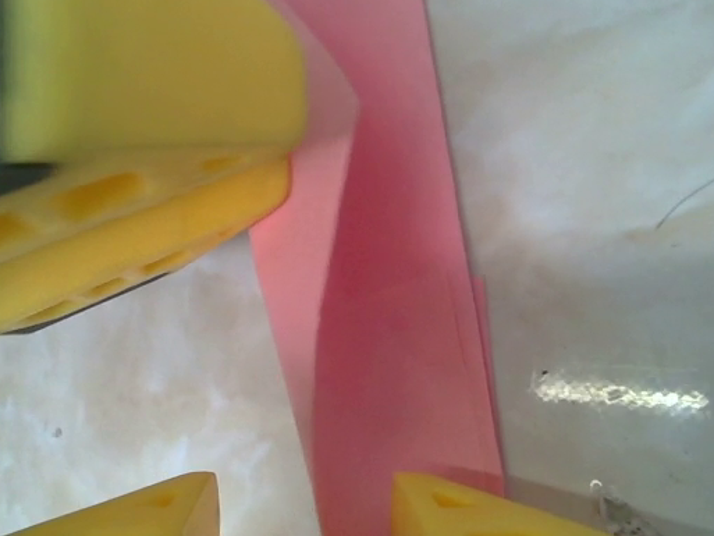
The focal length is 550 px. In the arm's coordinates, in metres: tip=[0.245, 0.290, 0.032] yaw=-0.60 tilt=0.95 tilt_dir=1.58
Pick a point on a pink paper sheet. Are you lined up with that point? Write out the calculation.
Pink paper sheet: at (368, 291)
Going straight down, the gripper lands at: (379, 489)
Gap right in the image ≈ 0.001 m
Gap up in the image ≈ 0.041 m
Image right, in the arm's axes = (cos(yaw), sin(yaw)) = (cos(-0.60), sin(-0.60)) = (0.825, -0.565)
Image up, in the arm's axes = (-sin(yaw), cos(yaw)) = (0.565, 0.825)
Move = gap right · image right + gap up · image up = 0.001 · (0.825, -0.565) + 0.041 · (0.565, 0.825) = (0.024, 0.033) m
Target = tip + move = (0.245, 0.290) + (0.024, 0.033) = (0.269, 0.323) m
Length of the move = √(0.024² + 0.033²) = 0.041 m
Lined up (within 0.02 m)? 0.041 ≥ 0.02, so no
